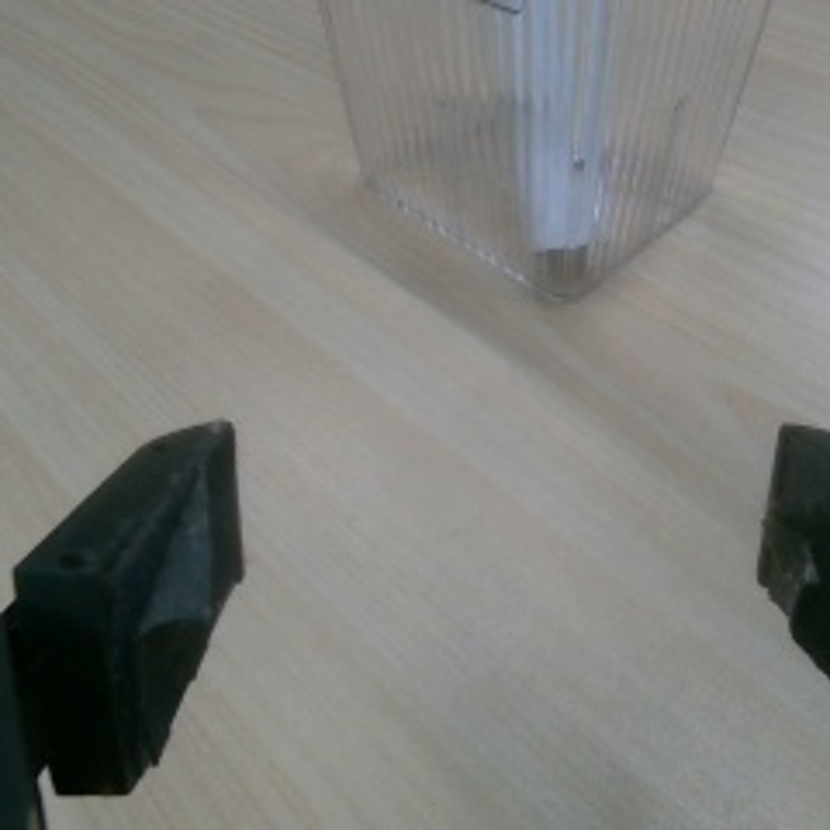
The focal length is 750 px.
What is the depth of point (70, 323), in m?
0.245
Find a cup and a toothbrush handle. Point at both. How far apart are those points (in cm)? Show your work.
Cup: at (461, 140), depth: about 21.3 cm
Toothbrush handle: at (558, 119), depth: about 18.2 cm
Offset in the image plane: about 2.3 cm
Depth offset = 21.3 - 18.2 = 3.1 cm
Straight-line distance = sqrt(offset in the image plane^2 + depth offset^2) = sqrt(2.3^2 + 3.1^2) = 3.9 cm
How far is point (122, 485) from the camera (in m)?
0.080
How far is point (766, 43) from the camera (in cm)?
31.4
